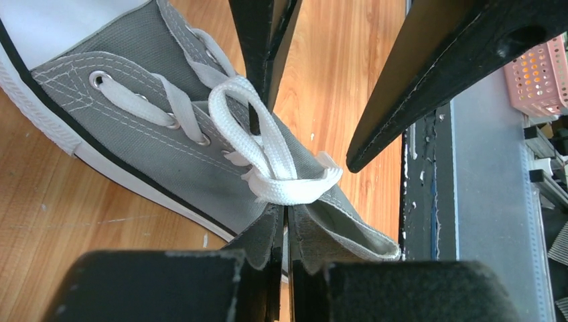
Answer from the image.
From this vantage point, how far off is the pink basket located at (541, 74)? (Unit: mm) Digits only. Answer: 628
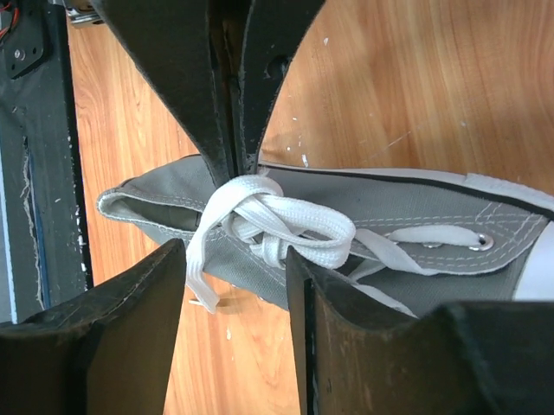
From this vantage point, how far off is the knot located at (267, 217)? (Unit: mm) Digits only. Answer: 135
